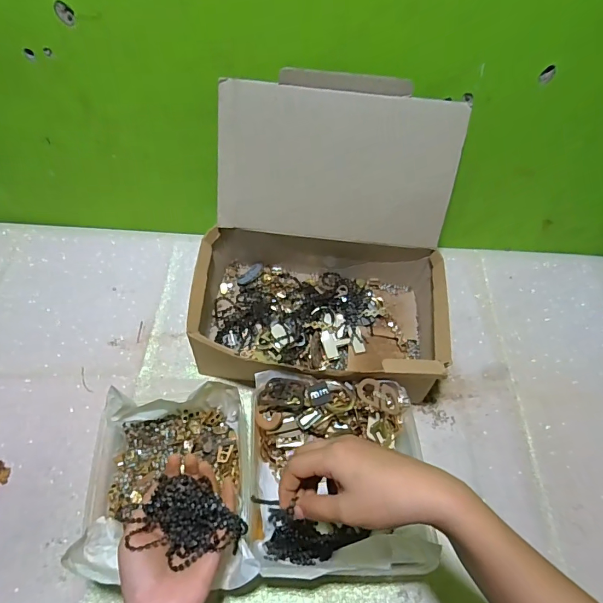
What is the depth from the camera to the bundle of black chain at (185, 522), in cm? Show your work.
Edges: (126, 521), (244, 521)
Actual size across the view: about 10.3 cm
Apparent size = 244 - 126 = 118 px
Focal length: about 420 px
Depth = focal length * actual size / apparent size = 420 * 10.3 / 118 = 36.7 cm
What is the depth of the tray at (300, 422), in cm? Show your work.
Edges: (312, 376), (312, 580)
Actual size across the view: about 23.4 cm
Apparent size = 580 - 376 = 204 px
Depth = focal length * actual size / apparent size = 420 * 23.4 / 204 = 48.2 cm
